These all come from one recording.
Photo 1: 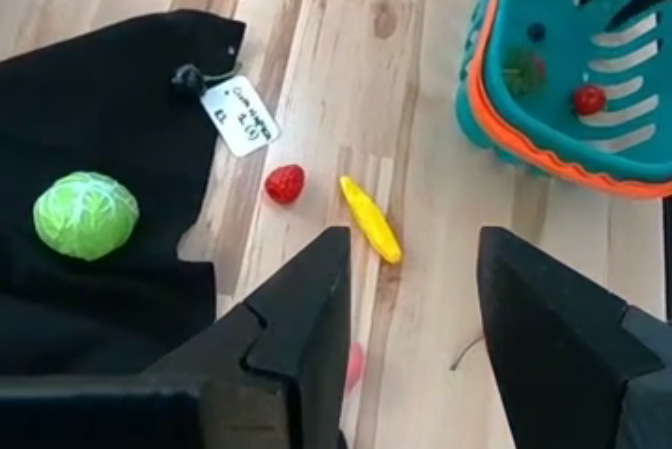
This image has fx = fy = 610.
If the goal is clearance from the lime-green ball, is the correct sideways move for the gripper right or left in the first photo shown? right
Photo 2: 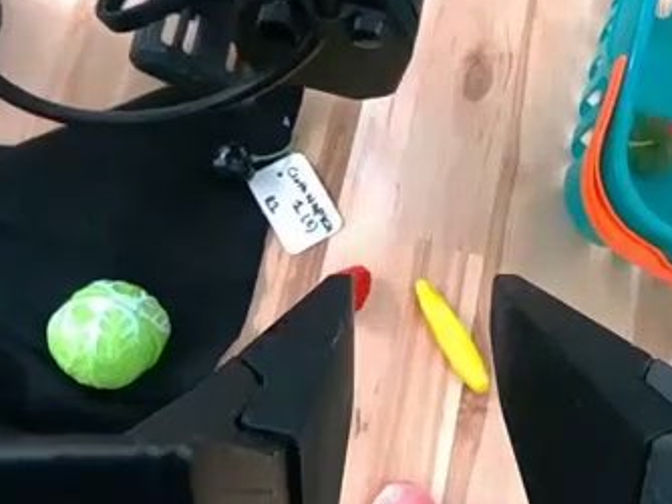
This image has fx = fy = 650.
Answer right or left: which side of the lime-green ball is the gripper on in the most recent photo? right
